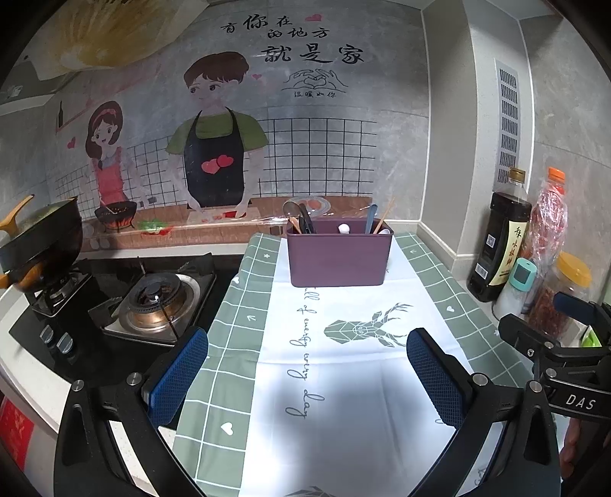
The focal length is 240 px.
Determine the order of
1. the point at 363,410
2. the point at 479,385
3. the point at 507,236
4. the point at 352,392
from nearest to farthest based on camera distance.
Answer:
1. the point at 479,385
2. the point at 363,410
3. the point at 352,392
4. the point at 507,236

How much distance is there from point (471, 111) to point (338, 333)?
0.481 meters

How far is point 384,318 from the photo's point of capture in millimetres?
366

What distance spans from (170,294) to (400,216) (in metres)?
0.580

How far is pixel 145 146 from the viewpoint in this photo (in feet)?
1.574

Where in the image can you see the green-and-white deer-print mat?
(344,367)

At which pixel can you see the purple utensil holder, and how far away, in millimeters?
(338, 252), 406 millimeters

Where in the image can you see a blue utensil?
(371, 218)

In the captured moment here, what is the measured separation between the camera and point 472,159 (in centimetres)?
34.1

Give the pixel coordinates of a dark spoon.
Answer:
(291, 211)

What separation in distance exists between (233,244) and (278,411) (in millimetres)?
462

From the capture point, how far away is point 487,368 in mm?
235

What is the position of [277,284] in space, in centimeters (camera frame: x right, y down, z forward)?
(-5.6, 5.0, 45.0)

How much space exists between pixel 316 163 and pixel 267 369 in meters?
0.456

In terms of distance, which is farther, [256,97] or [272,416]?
[256,97]

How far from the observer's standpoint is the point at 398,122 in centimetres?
47.6

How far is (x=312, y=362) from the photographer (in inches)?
11.48

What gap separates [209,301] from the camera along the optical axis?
39.7 cm

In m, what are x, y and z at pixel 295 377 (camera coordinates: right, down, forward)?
(-0.014, 0.151, 0.270)

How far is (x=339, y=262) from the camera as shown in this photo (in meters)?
0.416

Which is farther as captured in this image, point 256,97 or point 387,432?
point 256,97
